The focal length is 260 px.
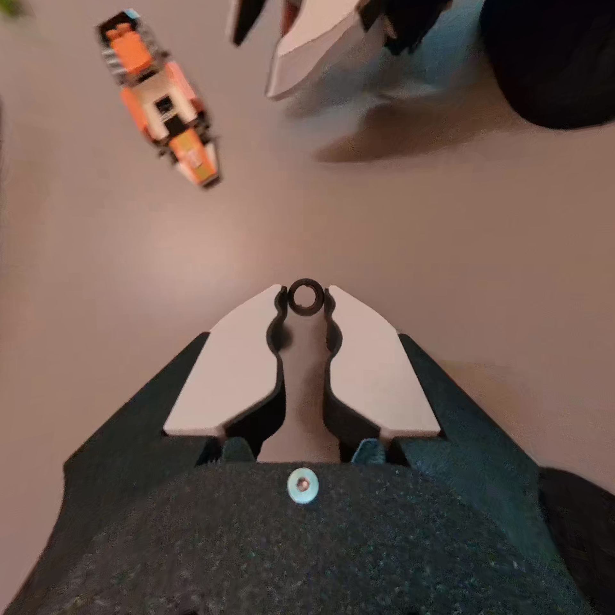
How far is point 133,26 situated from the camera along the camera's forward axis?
0.179 m

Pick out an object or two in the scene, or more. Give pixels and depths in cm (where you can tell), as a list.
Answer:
- small black tyre (305,301)
- car (159,106): 19.3 cm

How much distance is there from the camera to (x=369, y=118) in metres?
0.192

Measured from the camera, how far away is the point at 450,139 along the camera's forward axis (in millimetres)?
188

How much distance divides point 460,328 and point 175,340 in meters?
0.206

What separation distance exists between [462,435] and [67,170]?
0.296 metres

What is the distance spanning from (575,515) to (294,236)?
251 millimetres

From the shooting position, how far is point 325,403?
2.90 inches

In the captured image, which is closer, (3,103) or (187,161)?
(187,161)

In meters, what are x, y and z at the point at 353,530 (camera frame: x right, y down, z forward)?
(0.008, 0.038, 0.044)

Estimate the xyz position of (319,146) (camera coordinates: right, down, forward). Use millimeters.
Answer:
(9, -120, 192)

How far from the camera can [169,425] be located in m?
0.062

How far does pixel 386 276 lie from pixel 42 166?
0.278 meters

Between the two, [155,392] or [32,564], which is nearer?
[155,392]

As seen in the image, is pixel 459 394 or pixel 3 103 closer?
pixel 459 394

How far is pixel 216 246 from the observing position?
193 millimetres

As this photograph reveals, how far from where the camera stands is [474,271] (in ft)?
0.602

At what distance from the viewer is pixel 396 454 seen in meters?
0.062
